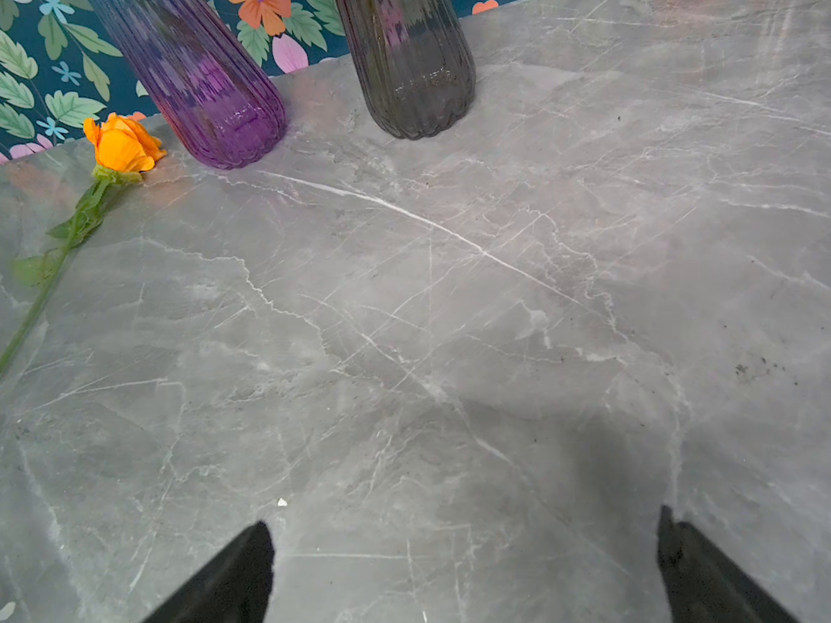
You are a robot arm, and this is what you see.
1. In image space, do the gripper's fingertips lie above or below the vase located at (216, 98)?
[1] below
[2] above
[1] below
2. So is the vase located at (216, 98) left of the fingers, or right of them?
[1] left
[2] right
[1] left
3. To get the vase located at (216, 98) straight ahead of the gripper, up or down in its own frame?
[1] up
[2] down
[1] up
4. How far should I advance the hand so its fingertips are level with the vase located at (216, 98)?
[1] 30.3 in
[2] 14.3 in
[2] 14.3 in
